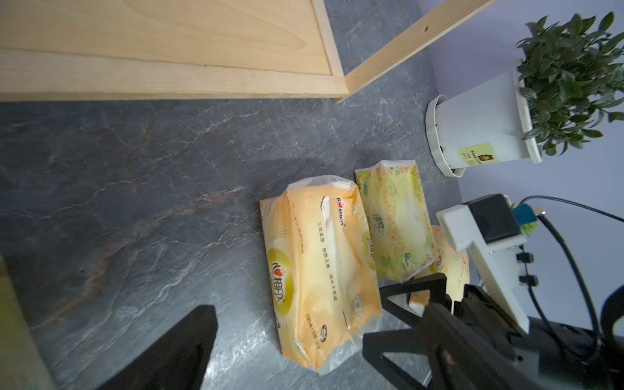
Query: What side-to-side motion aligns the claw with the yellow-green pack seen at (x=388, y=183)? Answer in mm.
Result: 83 mm right
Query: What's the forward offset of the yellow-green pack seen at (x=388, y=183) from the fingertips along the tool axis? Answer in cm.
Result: About 16 cm
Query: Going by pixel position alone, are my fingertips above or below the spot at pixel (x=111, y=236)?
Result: Below
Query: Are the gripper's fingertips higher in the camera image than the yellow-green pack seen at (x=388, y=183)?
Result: No
